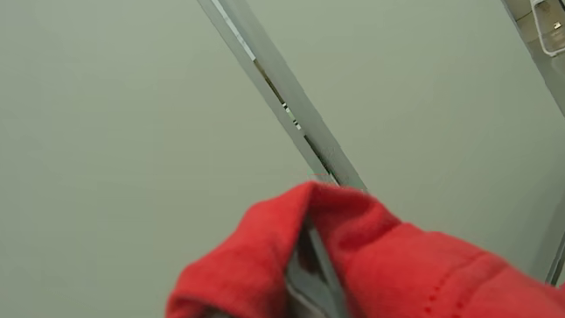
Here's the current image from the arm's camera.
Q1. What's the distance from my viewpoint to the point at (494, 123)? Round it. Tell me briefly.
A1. Looks like 110 cm.

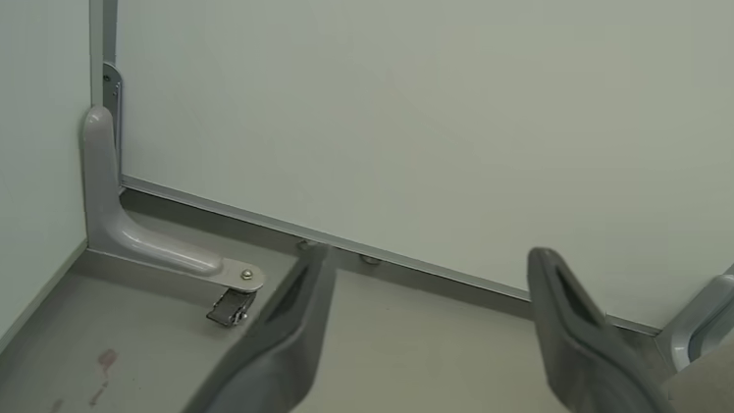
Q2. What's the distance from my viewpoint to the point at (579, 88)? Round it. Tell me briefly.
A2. Looks like 57 cm.

